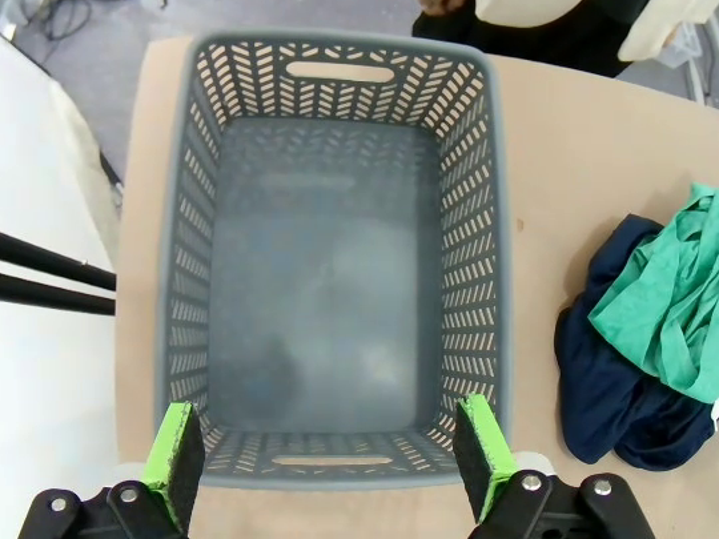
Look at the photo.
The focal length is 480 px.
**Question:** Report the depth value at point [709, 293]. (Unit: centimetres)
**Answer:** 36.6 centimetres

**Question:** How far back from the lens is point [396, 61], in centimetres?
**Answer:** 34.5 centimetres

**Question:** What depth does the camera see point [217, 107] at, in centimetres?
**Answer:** 38.6 centimetres

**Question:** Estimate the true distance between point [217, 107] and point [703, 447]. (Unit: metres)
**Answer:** 0.647 metres

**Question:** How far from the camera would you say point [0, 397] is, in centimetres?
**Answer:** 53.5 centimetres

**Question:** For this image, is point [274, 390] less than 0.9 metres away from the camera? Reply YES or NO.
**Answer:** YES

